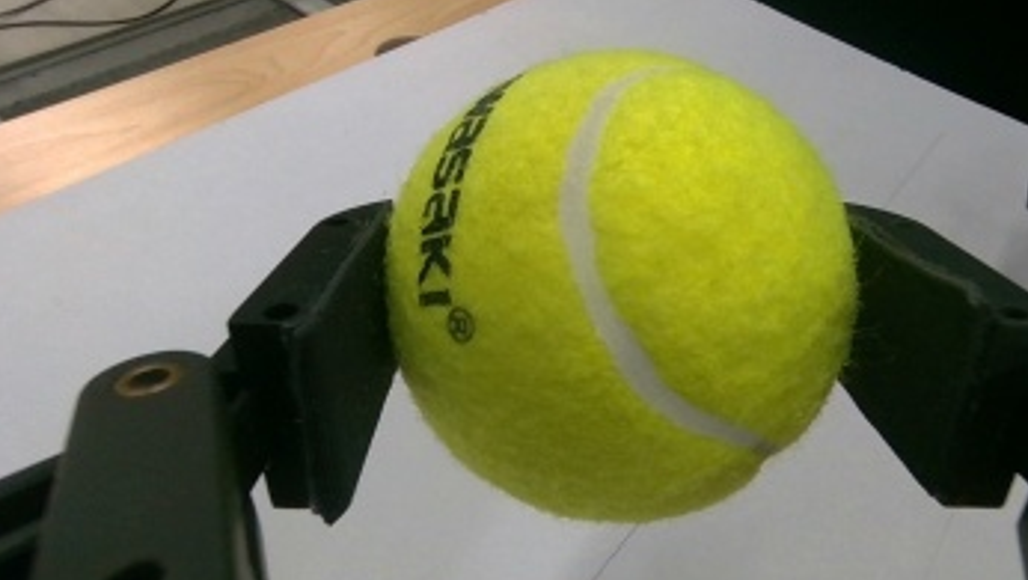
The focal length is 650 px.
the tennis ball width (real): 63 mm
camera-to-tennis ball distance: 74 mm
